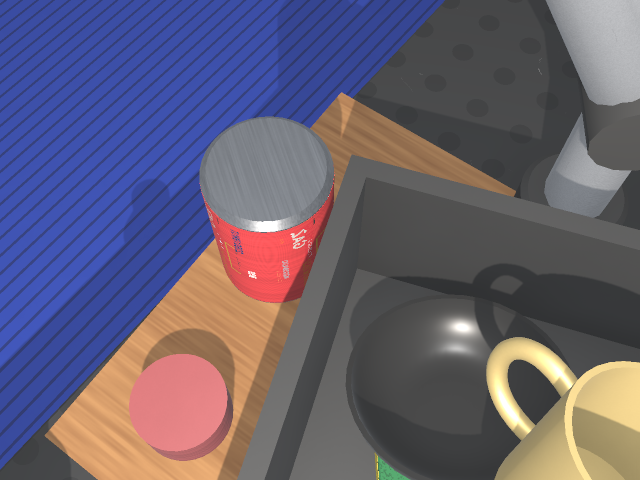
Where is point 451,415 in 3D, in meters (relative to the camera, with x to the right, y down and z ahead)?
(0.074, 0.098, 0.412)

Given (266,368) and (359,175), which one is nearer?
(359,175)

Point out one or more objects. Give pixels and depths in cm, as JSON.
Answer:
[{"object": "cylinder", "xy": [181, 407], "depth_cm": 42.1}, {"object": "bowl", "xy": [442, 386], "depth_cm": 42.5}]

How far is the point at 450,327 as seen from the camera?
0.44 m

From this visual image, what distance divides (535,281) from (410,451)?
122 millimetres

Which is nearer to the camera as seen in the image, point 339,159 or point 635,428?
point 635,428

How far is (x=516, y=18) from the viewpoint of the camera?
590 mm

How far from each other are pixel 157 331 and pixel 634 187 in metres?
0.34

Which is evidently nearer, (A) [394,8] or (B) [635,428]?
(B) [635,428]

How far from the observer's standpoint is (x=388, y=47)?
1449mm

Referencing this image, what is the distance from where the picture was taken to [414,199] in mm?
389

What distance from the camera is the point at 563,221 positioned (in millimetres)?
372

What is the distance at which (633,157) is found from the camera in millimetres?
386

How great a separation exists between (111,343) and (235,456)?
79.7 cm

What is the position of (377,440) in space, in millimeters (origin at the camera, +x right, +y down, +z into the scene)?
(30, 106, 388)

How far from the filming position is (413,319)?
43.7 centimetres

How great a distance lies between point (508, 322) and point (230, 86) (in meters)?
1.08

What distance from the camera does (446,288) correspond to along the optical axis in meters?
0.47
